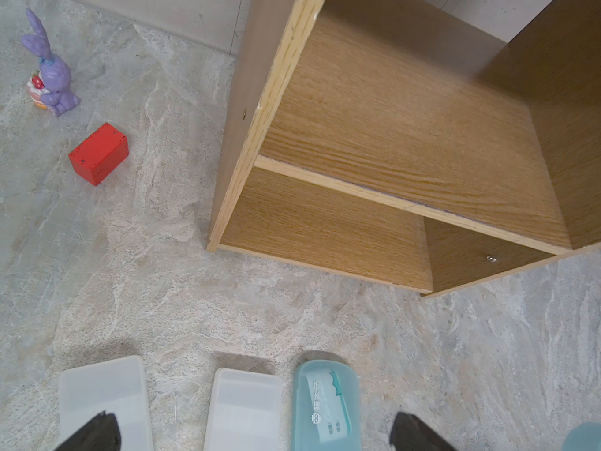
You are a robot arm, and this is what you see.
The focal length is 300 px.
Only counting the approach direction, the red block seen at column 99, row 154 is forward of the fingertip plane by 26.3 cm.
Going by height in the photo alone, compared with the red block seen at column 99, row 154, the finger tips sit lower.
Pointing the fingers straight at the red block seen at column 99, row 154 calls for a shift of 16.7 cm left and 3.6 cm up.
